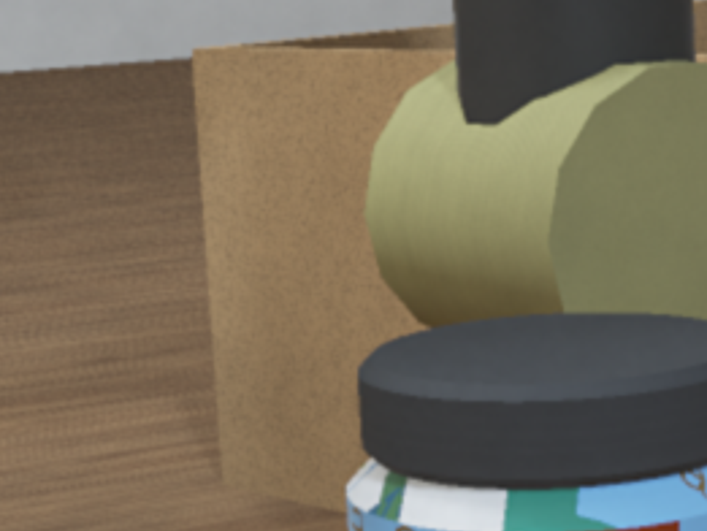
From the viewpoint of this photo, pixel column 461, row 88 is 0.499 meters away.
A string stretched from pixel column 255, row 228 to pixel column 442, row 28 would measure 0.140 meters.
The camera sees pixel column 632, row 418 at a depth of 0.326 meters.
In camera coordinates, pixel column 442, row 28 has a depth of 0.981 meters.
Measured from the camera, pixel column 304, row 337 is 0.883 meters away.
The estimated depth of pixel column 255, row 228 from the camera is 0.896 meters.
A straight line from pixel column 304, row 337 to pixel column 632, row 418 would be 0.560 meters long.
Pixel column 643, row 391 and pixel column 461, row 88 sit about 0.182 meters from each other.
